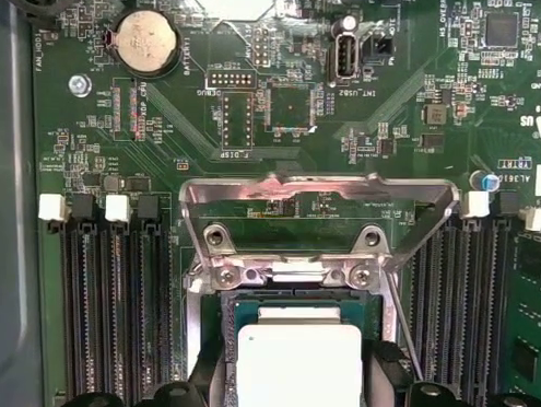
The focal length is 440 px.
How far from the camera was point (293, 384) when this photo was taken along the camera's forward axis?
151 mm

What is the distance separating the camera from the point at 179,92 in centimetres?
15.0

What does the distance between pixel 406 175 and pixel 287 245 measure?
0.163 feet

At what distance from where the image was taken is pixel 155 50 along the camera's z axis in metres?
0.142

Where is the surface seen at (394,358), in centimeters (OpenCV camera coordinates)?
(3.8, 4.7, 13.4)

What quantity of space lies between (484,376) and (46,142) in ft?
0.595

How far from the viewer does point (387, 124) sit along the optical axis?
0.154m

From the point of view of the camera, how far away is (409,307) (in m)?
0.161

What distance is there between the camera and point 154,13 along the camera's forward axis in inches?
5.55

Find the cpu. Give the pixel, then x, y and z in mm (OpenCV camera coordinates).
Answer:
[298, 373], at (10, 58, 150)

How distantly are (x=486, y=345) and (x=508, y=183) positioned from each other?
60 millimetres

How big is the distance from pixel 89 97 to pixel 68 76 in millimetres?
10

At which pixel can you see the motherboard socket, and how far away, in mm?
(212, 315), 158 mm

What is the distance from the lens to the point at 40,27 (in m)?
0.144

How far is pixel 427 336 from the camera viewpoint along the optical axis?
0.162m

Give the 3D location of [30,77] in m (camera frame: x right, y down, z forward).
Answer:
(-0.083, -0.044, 0.147)
